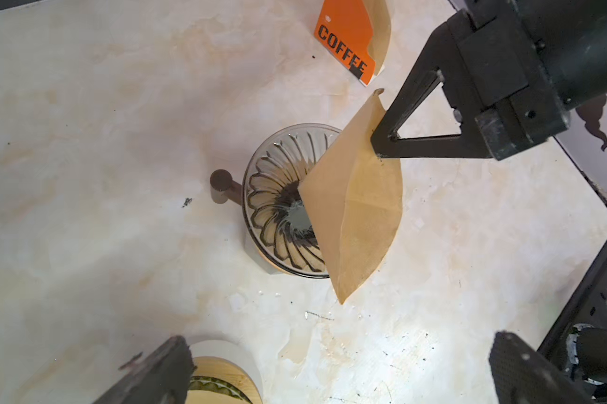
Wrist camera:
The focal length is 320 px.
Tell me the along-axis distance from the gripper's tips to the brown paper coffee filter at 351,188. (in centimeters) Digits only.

11.8

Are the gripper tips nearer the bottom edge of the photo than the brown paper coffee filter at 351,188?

yes

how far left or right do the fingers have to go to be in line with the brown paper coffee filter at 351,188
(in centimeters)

right: 1.0

